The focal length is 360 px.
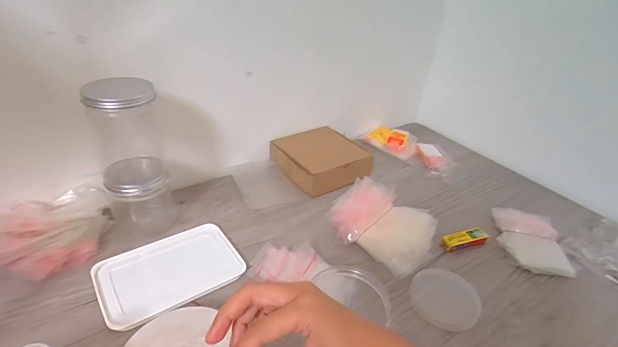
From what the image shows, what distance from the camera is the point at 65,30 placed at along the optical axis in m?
0.48

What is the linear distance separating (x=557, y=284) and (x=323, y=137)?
0.52m

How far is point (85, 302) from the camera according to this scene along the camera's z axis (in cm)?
48.1

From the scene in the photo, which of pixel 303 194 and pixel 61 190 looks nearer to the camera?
pixel 61 190

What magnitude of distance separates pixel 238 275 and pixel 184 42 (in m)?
0.38

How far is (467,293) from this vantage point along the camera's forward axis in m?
0.55

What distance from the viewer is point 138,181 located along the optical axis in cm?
58.7

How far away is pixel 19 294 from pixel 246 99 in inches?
19.48

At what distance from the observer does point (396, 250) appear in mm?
577

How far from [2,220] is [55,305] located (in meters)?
0.14

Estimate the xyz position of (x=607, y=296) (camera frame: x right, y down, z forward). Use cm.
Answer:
(49.0, 20.2, 59.0)

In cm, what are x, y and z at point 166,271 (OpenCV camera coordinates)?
(-21.4, 14.6, 53.7)

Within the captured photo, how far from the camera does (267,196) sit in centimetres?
70.2

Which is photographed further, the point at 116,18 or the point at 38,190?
the point at 38,190

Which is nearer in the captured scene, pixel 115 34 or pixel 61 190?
pixel 115 34

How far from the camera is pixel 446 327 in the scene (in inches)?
19.83

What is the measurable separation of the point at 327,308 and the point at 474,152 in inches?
35.13

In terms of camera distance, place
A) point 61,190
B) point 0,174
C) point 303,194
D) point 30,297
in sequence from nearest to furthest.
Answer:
1. point 30,297
2. point 0,174
3. point 61,190
4. point 303,194

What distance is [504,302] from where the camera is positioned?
56.3 centimetres

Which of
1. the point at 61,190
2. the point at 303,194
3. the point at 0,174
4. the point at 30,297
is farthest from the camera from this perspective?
the point at 303,194

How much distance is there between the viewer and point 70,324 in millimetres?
455

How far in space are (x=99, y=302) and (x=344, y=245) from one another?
0.36 m

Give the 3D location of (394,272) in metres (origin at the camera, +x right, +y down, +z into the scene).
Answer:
(0.133, 0.156, 0.562)
